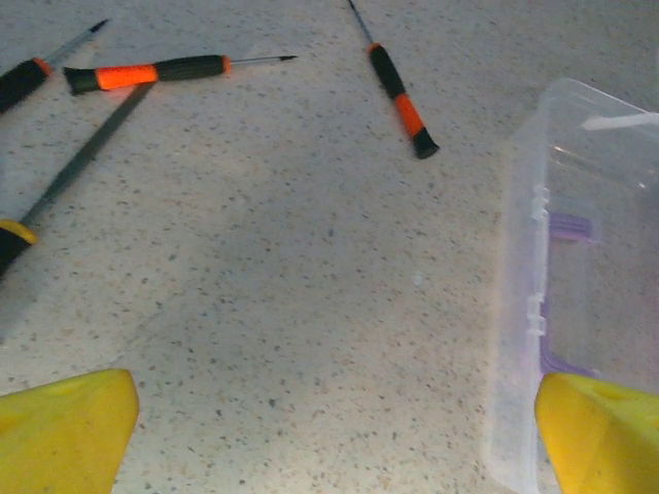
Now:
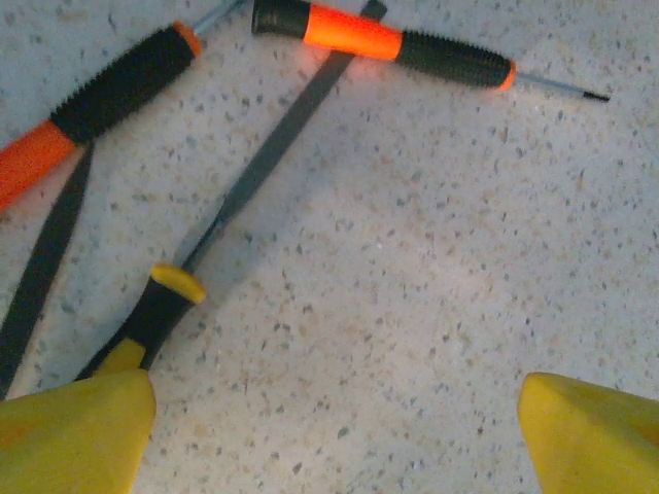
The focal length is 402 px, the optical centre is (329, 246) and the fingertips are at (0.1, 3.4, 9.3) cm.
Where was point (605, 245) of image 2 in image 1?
[333, 136]
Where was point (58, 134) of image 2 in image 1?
out of view
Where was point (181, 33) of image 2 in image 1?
[37, 63]
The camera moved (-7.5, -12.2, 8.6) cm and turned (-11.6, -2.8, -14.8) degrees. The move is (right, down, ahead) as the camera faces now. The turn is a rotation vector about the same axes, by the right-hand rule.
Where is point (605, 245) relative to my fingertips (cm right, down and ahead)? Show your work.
Match in image 1: (333, 136)
Lens distortion: small
Without the rotation = (333, 136) rotated by (11.6, 2.8, 14.8) degrees = (395, 50)
Shift in x = 395 - 605 = -210 px
Pixels from centre = 395 - 329 = 66 px
Depth = (focal length × move right - pixels from centre × move ahead) / shift = (402 × (-7.5) - 66 × 8.6) / (-210) = (-3015 - 567.6) / (-210) = -3582.6 / (-210) = 17.1 cm
Right of the camera ≈ 11.9 cm
Down from the camera ≈ 0.0 cm
From the fingertips = (right, down, depth) - fingertips = (11.9, 0.0, 17.1) - (0.1, 3.4, 9.3) = (11.8, -3.4, 7.8) cm
Would the fingertips close on that exact spot? no
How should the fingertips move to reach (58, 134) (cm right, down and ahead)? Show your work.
Match in image 1: out of view, so can't triangulate
Depth by eye ≈ 10.7 cm
Right of the camera = (x - centre x) × depth / focal length = (58 - 329) × 10.7 / 402 = -7.2 cm
Down from the camera = (y - centre y) × depth / focal length = (134 - 246) × 10.7 / 402 = -3.0 cm
From the fingertips = (right, down, depth) - fingertips = (-7.2, -3.0, 10.7) - (0.1, 3.4, 9.3) = (-7.3, -6.4, 1.4) cm
Would the fingertips close on that exact spot? no
